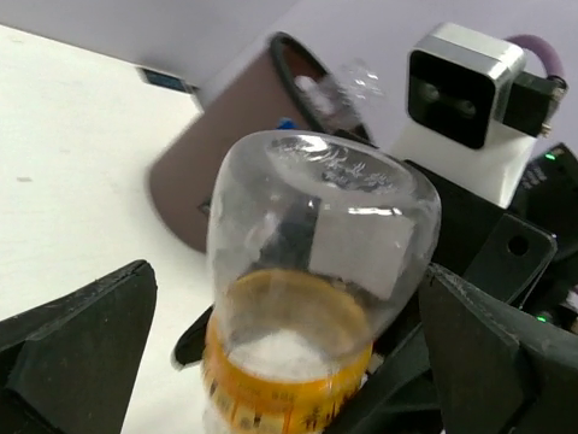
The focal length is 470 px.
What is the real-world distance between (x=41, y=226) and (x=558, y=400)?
1.589 feet

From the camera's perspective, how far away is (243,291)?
0.440 ft

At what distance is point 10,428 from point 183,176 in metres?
0.514

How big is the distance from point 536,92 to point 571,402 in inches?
5.95

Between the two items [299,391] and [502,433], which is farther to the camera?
[299,391]

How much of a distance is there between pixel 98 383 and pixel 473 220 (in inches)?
5.99

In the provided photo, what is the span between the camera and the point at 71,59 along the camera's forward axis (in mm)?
634

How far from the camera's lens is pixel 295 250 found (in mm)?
127

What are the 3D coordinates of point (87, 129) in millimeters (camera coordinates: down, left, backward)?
(-107, 248, -586)

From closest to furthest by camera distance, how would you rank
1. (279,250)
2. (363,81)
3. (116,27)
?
1. (279,250)
2. (363,81)
3. (116,27)

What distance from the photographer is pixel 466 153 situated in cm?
21.1

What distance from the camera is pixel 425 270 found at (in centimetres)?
14.0

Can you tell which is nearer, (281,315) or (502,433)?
(502,433)

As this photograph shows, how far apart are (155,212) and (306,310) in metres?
0.501

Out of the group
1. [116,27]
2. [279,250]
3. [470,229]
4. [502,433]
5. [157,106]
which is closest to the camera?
[502,433]

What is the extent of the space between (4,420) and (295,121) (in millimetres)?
441

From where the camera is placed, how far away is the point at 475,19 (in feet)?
2.263

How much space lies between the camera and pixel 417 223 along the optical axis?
133 mm

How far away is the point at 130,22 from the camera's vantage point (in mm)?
667

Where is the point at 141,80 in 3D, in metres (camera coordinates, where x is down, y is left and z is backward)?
(-0.213, 0.229, -0.741)

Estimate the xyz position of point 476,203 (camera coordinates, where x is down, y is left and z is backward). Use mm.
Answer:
(-6, -78, -195)

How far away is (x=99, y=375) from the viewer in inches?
4.36

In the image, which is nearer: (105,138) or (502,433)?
(502,433)
